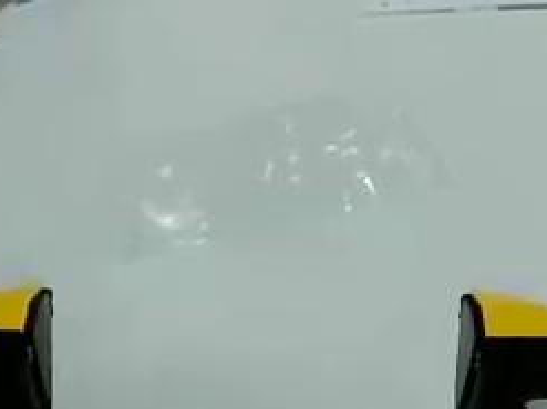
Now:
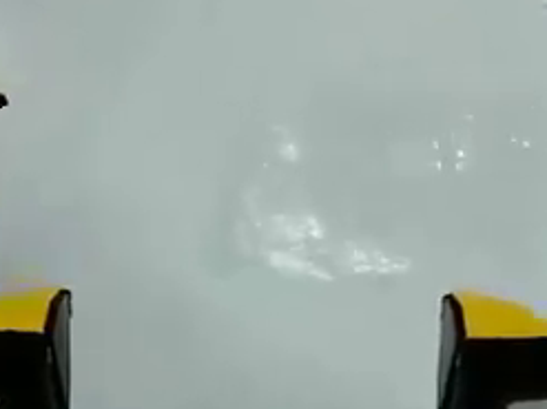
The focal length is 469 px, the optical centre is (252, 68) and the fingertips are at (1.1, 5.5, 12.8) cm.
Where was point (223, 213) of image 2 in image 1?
[147, 248]
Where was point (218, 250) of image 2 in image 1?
[149, 281]
